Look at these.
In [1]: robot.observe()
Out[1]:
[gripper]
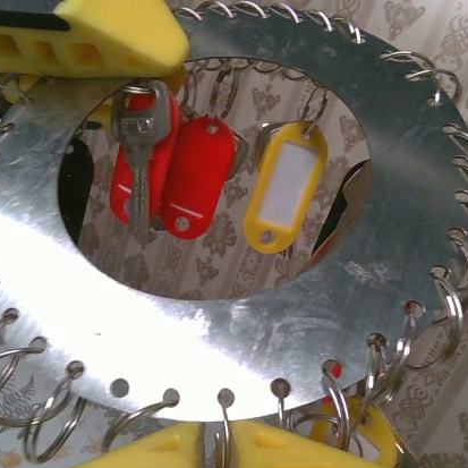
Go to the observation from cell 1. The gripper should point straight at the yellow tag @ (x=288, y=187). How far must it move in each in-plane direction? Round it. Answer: Right 3 centimeters, then up 3 centimeters
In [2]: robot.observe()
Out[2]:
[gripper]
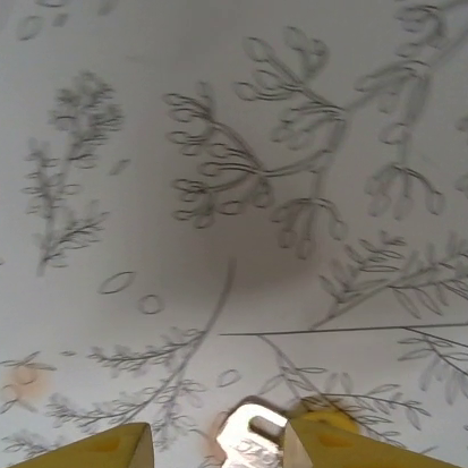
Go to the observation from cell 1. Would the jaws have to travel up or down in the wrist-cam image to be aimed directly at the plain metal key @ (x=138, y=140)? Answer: Up
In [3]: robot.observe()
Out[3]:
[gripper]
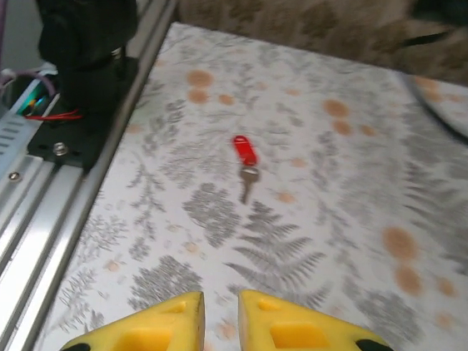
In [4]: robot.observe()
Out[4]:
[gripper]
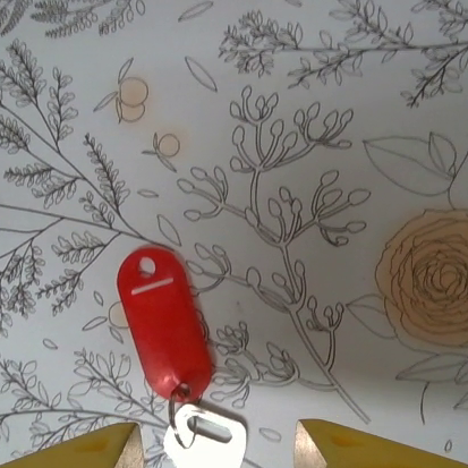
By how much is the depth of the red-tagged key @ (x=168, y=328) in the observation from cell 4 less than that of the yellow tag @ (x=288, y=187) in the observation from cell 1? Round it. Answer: 2 centimeters
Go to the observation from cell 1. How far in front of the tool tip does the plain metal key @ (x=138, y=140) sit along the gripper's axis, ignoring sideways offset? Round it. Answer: ~8 centimeters
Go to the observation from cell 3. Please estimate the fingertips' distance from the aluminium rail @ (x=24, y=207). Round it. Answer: ~28 centimeters
